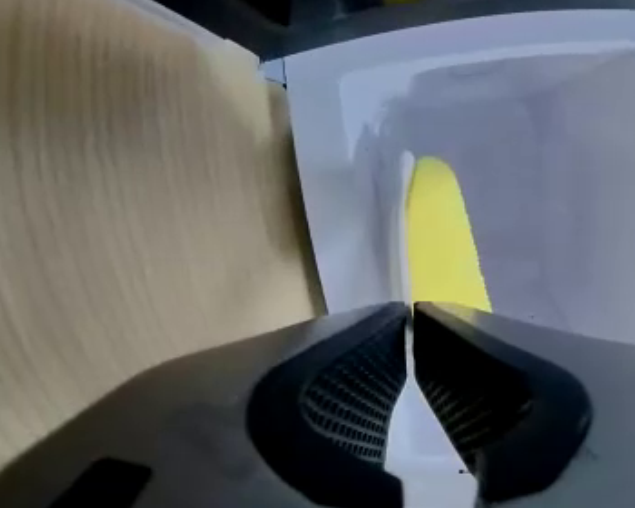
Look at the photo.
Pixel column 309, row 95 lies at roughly 115 millimetres from the camera.
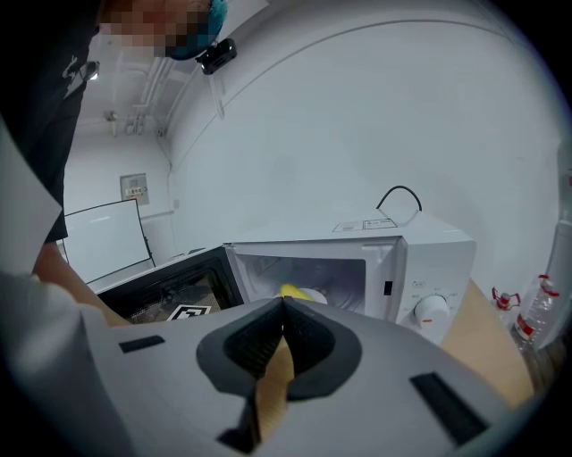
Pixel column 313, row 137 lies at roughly 618 millimetres from the camera.
